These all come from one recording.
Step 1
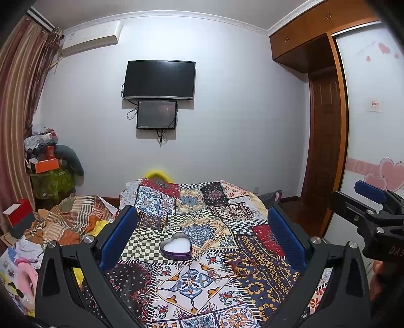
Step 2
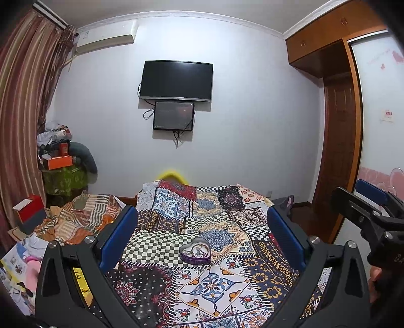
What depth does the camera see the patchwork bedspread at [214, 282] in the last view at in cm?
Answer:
29
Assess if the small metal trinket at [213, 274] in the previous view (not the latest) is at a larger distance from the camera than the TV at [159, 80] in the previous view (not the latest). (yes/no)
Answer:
no
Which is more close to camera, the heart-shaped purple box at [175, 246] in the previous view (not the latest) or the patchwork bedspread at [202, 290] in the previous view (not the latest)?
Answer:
patchwork bedspread
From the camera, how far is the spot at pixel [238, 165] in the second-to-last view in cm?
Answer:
181
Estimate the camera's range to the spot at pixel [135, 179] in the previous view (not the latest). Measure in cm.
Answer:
157
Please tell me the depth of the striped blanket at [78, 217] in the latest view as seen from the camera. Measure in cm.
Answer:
73
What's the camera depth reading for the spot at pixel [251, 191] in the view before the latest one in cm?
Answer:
193
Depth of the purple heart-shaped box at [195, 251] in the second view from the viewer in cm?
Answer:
43
